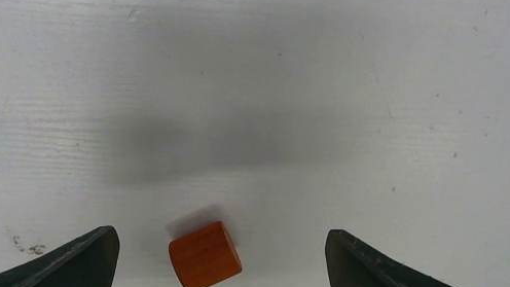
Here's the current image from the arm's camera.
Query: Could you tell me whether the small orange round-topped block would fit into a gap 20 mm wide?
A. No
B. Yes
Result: A.
